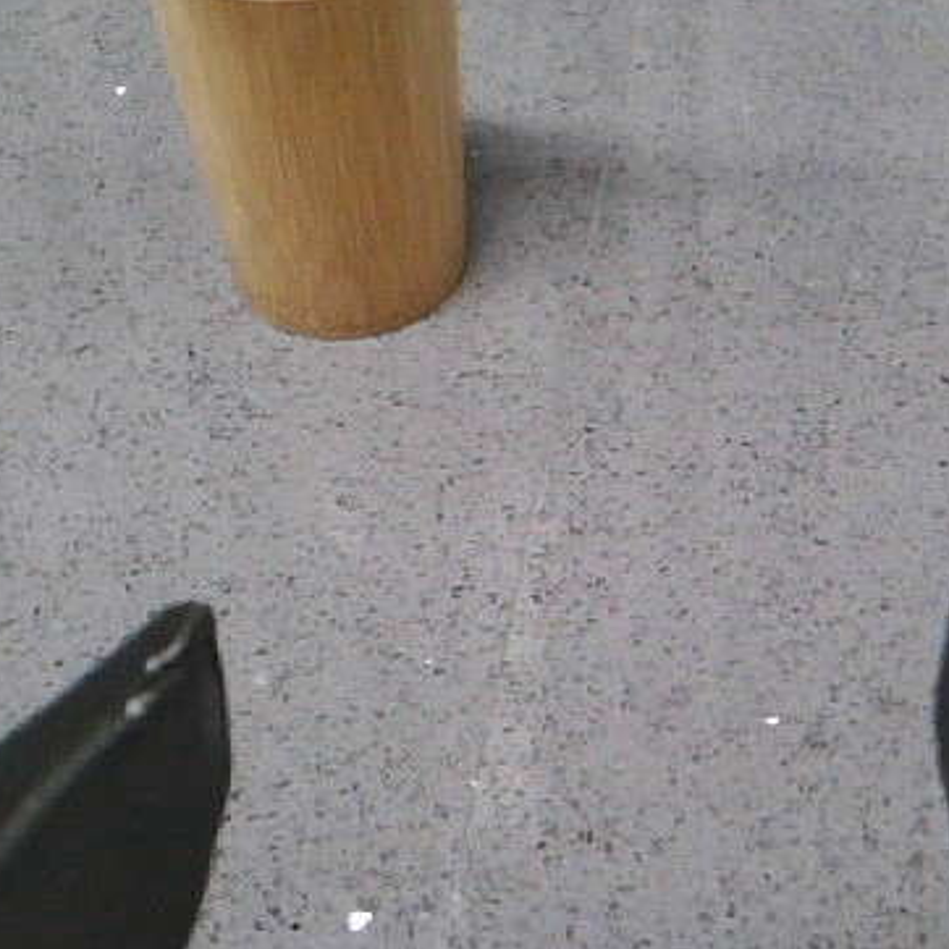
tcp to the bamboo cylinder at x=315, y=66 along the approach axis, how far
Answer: 0.238 m
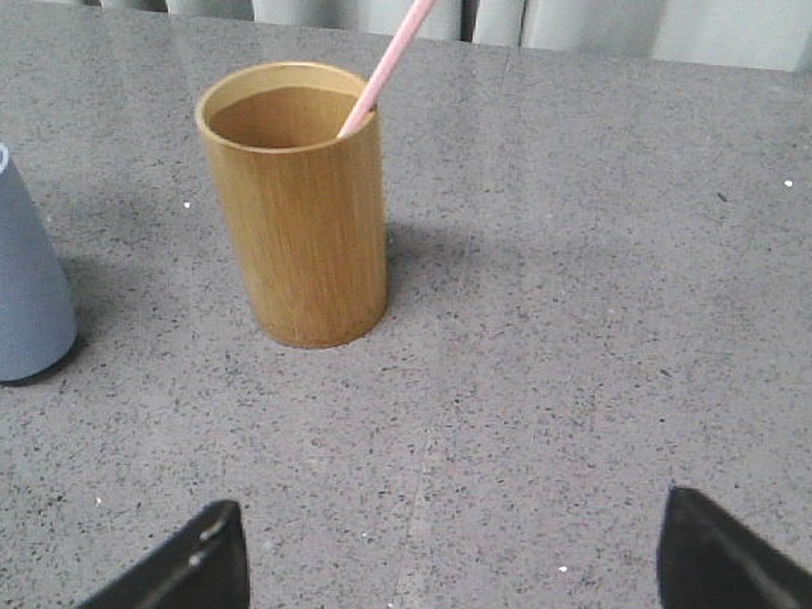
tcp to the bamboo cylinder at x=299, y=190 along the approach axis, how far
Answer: 0.238 m
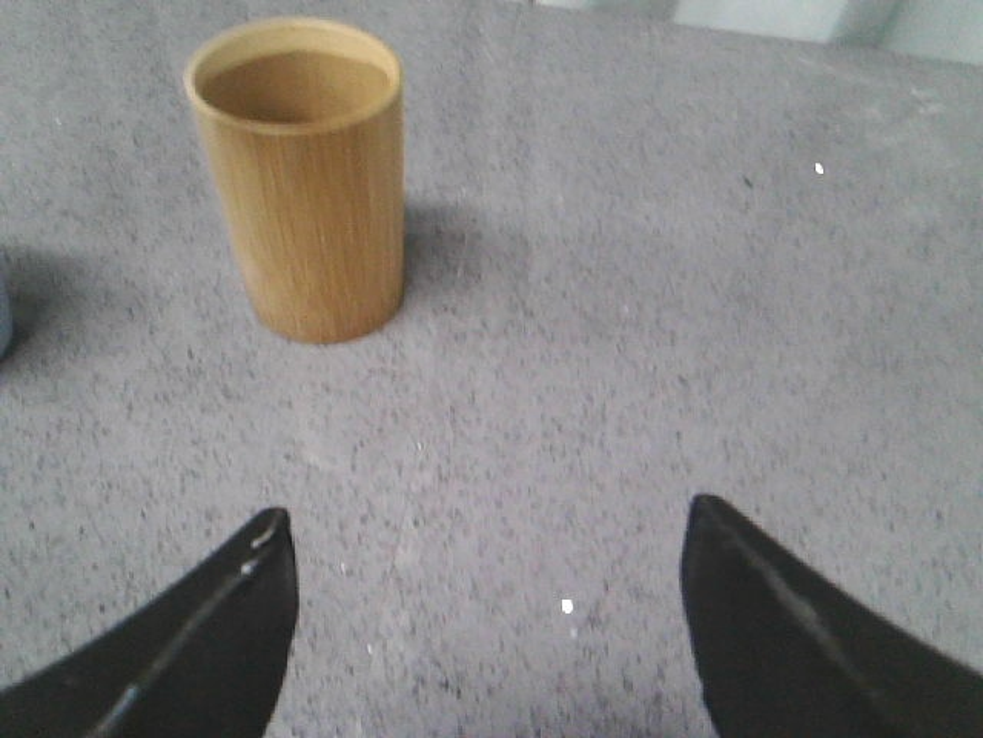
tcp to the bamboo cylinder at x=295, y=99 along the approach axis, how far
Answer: 0.250 m
